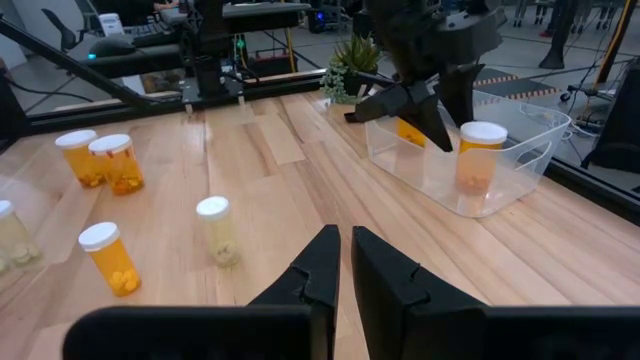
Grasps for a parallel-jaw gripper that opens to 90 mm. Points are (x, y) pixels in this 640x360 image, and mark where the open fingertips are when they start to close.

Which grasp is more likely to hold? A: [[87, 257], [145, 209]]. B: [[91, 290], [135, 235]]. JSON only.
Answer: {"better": "B", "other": "slips"}

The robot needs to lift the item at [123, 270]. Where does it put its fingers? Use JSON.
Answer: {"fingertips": [[79, 276], [141, 245]]}

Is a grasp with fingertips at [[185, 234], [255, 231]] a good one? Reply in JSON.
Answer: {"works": true}

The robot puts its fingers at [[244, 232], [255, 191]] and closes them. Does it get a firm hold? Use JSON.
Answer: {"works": false, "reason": "slips"}

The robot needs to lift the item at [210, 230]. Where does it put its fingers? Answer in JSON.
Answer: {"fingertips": [[192, 240], [246, 224]]}

